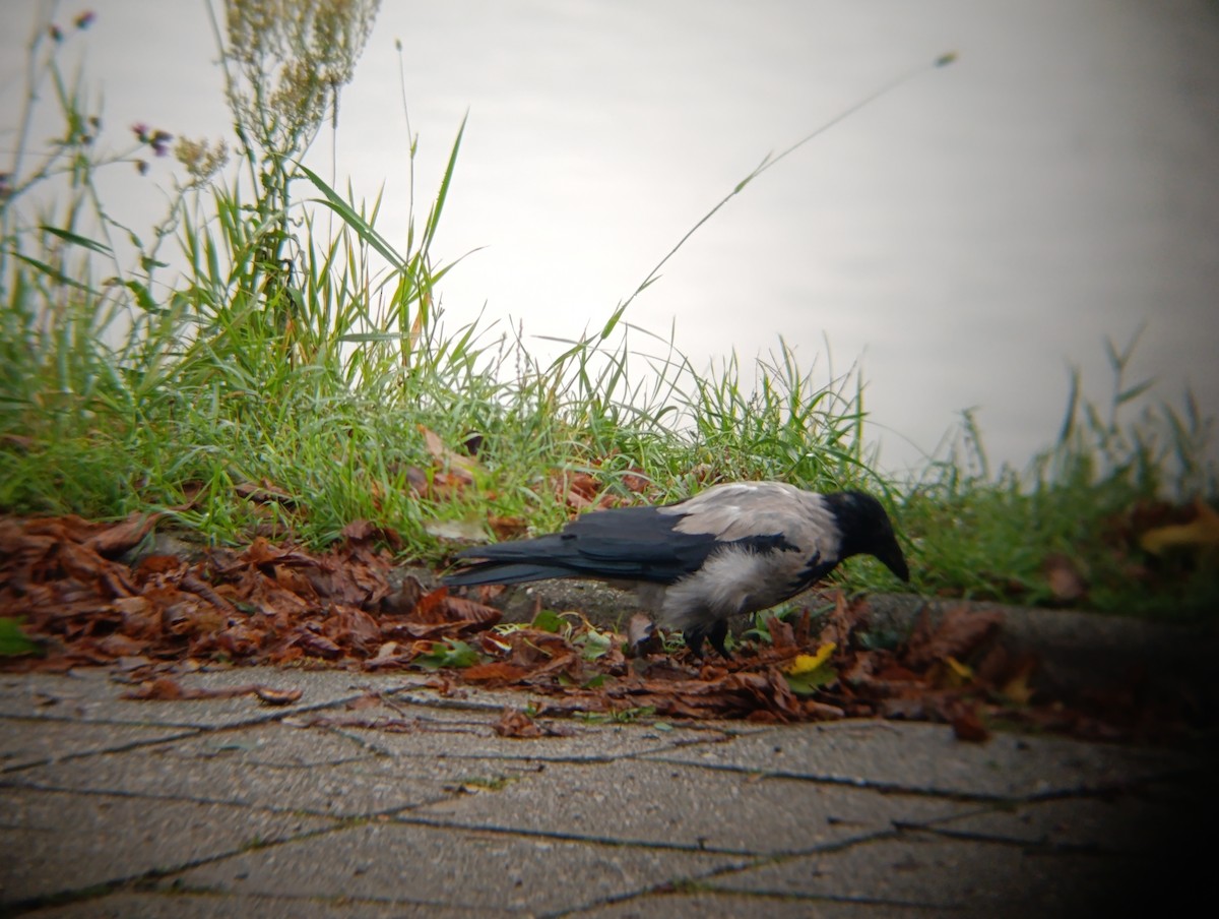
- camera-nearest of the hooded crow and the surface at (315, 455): The hooded crow
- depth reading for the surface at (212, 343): 197 cm
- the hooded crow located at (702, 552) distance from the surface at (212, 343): 83 cm
